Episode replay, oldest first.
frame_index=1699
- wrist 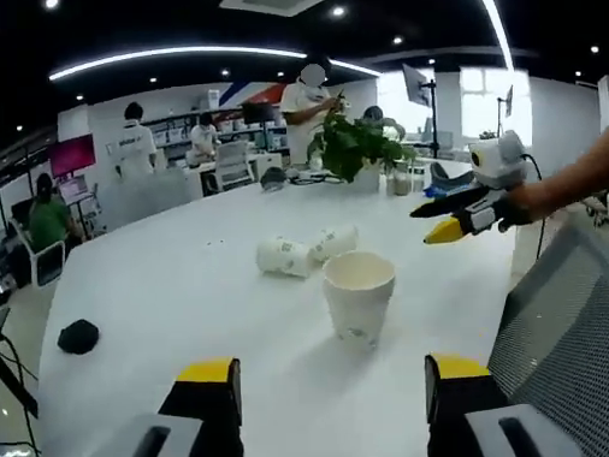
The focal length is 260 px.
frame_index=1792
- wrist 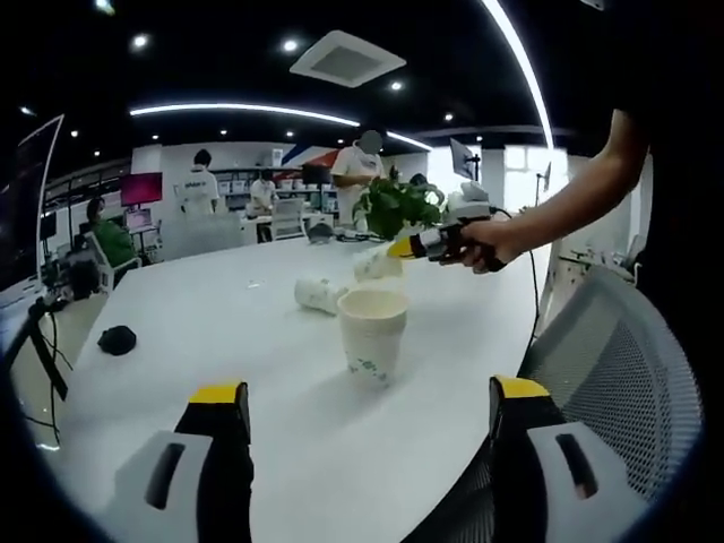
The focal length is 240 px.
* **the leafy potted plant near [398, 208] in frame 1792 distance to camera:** 84.6 centimeters
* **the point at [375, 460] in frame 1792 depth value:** 16.3 centimeters
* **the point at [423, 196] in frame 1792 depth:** 86.5 centimeters
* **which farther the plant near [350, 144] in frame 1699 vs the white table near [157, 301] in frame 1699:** The plant
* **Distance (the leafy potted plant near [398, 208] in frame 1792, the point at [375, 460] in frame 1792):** 79.4 centimeters
